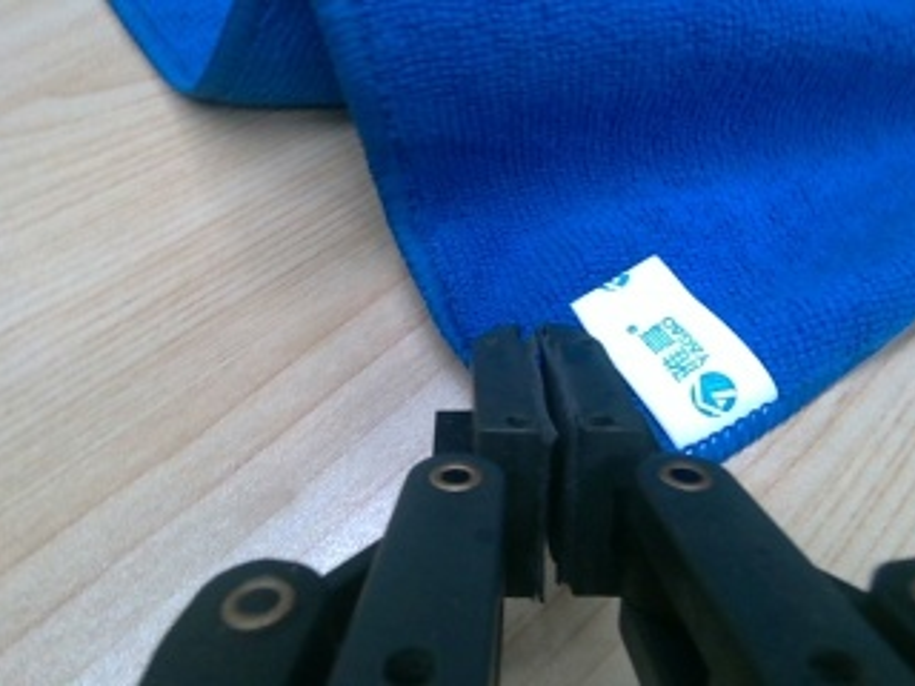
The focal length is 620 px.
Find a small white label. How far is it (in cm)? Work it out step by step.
Location: (699, 378)
Edges: (618, 275), (734, 424)
Apparent span = √((734 - 618)² + (424 - 275)²) = 189 px
True span ≈ 3.4 cm
Depth = focal length × true span / apparent span = 620 × 3.4 / 189 = 11.2 cm
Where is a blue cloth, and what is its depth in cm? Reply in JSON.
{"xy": [807, 147], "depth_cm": 12.9}
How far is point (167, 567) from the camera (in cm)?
10.3
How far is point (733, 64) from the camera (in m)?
0.128
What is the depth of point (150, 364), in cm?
12.1
